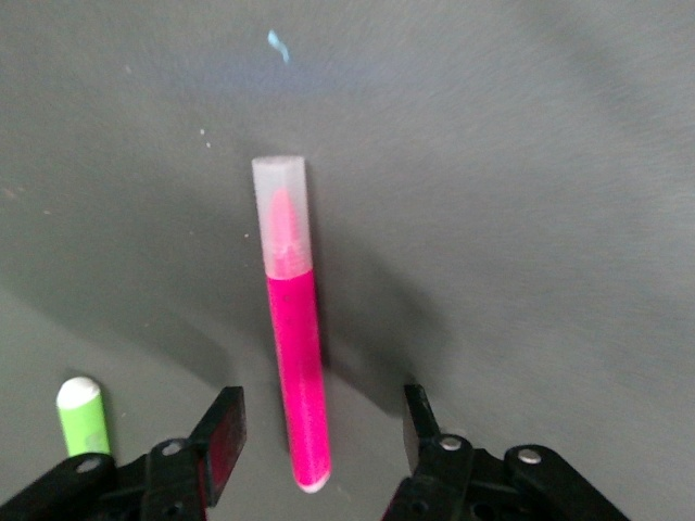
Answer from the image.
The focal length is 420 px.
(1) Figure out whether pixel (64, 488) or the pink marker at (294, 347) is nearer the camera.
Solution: pixel (64, 488)
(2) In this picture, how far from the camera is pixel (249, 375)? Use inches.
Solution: 6.6 in
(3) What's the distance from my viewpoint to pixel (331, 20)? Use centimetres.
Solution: 11.0 cm
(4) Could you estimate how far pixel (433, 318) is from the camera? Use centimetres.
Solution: 14.1 cm
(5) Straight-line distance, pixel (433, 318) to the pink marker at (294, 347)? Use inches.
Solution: 1.9 in
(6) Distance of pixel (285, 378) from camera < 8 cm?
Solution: no
